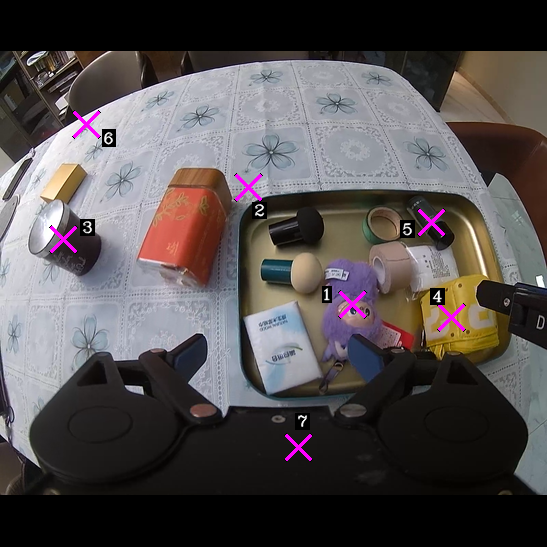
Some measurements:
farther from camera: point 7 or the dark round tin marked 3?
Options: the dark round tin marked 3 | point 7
the dark round tin marked 3
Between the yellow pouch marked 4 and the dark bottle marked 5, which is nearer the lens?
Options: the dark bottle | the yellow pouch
the yellow pouch
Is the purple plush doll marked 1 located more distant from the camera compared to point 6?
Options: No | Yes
No
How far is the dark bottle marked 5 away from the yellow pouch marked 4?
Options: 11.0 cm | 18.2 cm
11.0 cm
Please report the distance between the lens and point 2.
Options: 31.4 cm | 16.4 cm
31.4 cm
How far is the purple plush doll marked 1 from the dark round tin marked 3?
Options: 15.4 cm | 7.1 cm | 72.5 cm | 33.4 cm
33.4 cm
